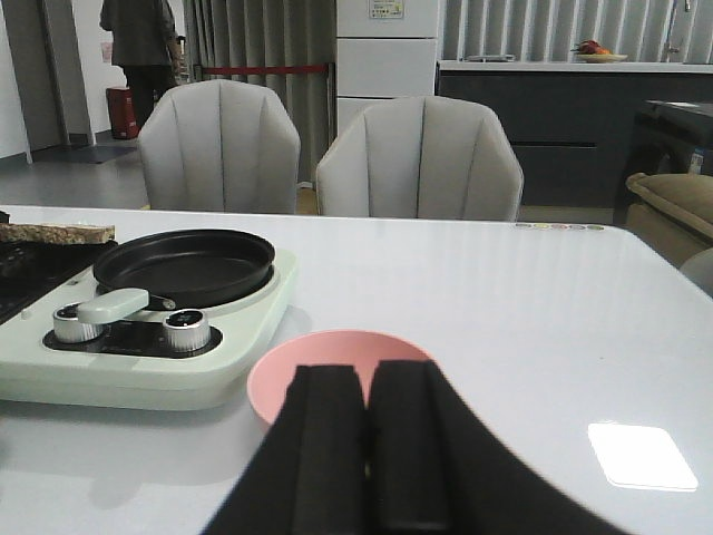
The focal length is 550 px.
Would the surface at column 345, row 517 be farther from the viewpoint than the surface at column 283, row 125? Answer: No.
At what distance from the camera does the surface at column 243, row 211 appear (cm)? Answer: 183.6 cm.
The surface at column 134, row 411 — depth (cm)? Answer: 42.9 cm.
In this picture, how far from the camera is the surface at column 477, row 315 (cm)? Answer: 58.8 cm.
What's the z-distance of the surface at column 584, row 449 from the camera (cm)? Answer: 39.5 cm.
How far off is the surface at column 187, row 99 from whoever took this picture (cm)? Answer: 174.4 cm.
distance the surface at column 283, row 125 and the surface at column 345, row 517
(Unit: cm) Answer: 172.4 cm.
